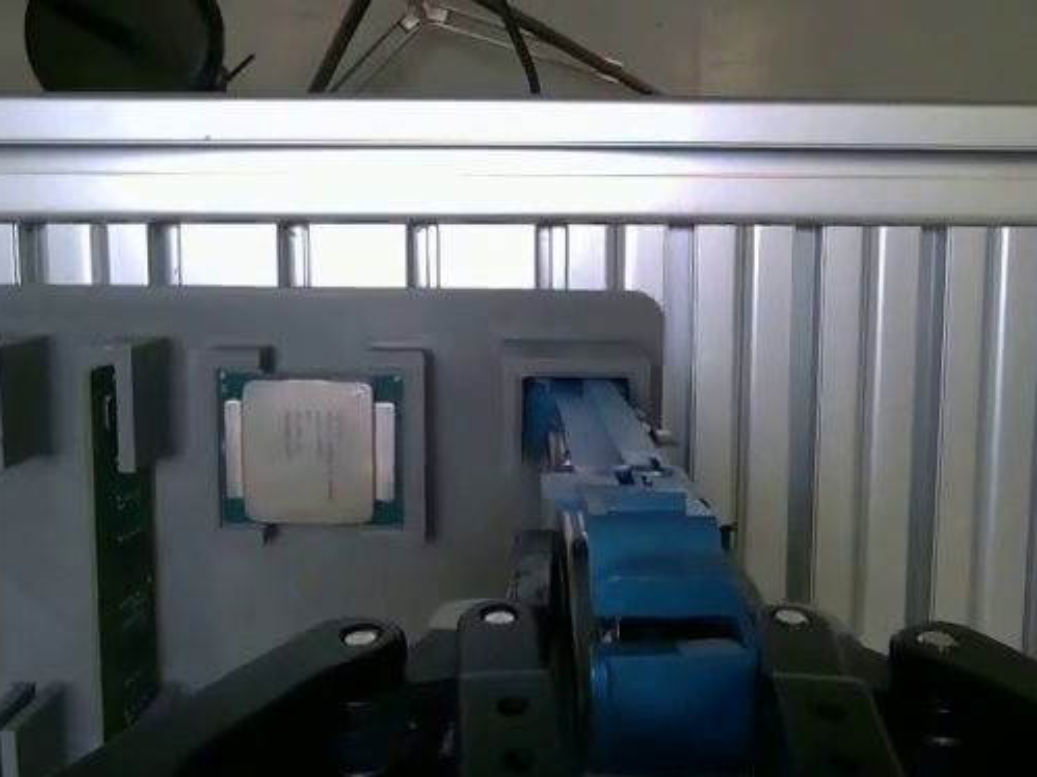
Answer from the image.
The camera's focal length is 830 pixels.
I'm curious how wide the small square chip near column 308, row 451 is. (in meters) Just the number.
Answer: 0.050
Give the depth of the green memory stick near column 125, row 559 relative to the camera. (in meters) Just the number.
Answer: 0.237
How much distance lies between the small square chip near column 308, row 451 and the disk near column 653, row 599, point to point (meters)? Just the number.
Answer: 0.152
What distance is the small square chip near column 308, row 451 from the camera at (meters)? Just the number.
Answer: 0.237
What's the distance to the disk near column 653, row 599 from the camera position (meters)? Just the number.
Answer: 0.111
